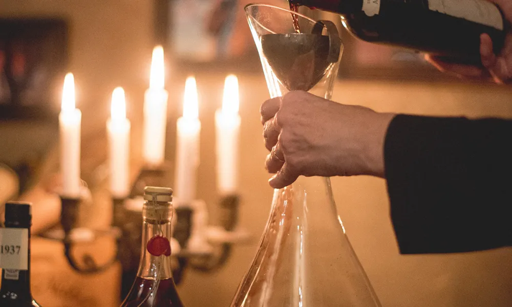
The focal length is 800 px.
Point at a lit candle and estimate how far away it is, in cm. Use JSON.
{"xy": [187, 145], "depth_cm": 115.9}
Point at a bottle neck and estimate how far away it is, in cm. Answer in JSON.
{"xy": [150, 232], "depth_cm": 79.4}
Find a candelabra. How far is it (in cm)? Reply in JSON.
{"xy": [128, 231], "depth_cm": 126.5}
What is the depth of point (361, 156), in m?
0.730
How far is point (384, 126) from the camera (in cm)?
72.9
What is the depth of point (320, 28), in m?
0.729
